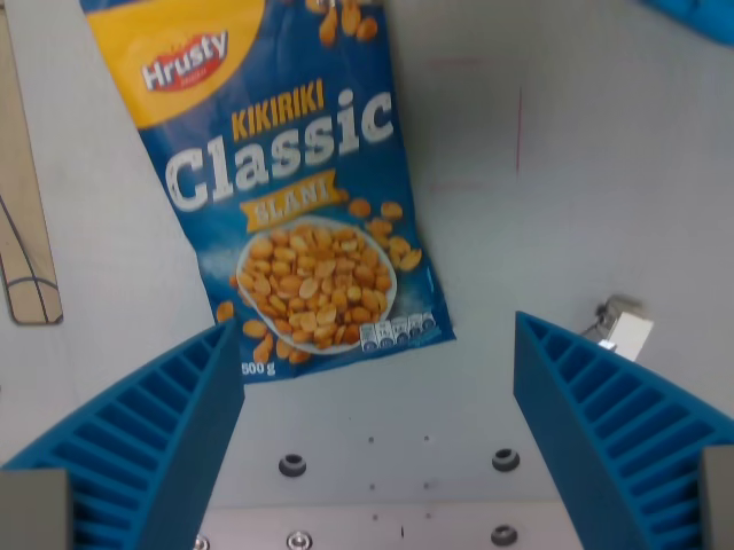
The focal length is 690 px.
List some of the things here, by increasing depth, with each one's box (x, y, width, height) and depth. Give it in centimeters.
1. blue peanut bag: [81, 0, 373, 383]; 34.2 cm
2. wooden board: [0, 0, 62, 324]; 40.7 cm

